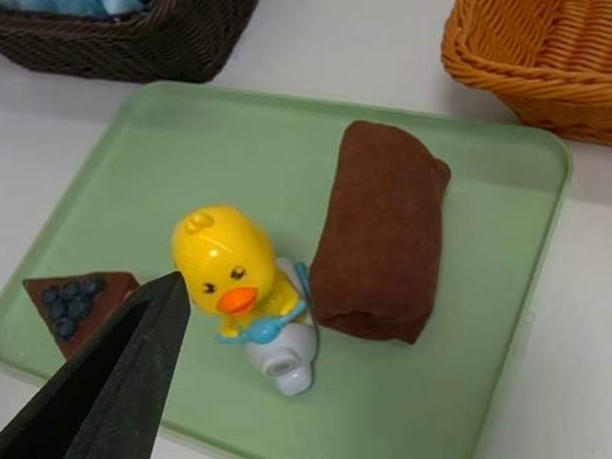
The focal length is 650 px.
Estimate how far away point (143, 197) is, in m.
0.511
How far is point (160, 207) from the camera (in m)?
0.500
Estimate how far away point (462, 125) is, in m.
0.451
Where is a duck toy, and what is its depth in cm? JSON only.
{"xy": [245, 284], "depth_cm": 32.9}
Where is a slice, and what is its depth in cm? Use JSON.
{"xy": [77, 299], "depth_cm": 41.2}
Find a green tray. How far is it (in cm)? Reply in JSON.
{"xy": [369, 442], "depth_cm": 37.5}
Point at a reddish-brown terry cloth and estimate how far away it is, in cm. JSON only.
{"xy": [374, 269], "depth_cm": 35.3}
